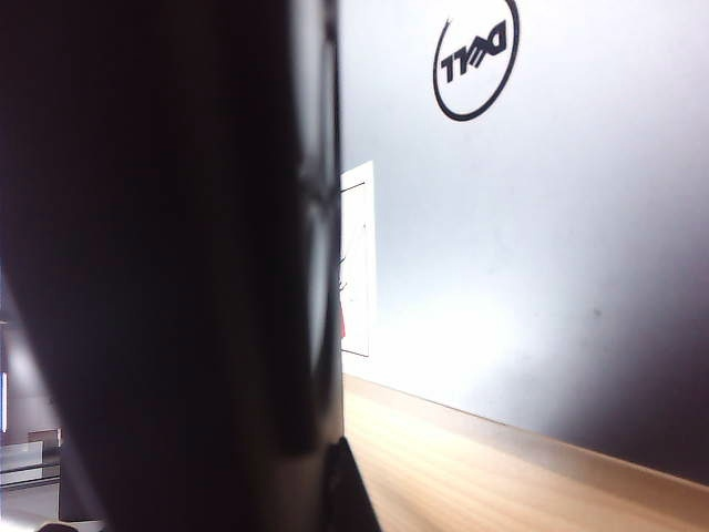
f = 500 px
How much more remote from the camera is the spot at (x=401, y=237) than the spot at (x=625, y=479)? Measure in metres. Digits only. 0.061
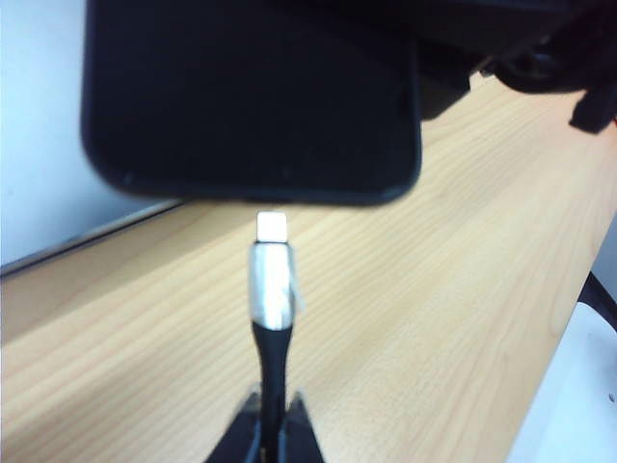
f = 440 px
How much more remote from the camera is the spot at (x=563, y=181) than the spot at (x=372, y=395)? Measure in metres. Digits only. 0.255
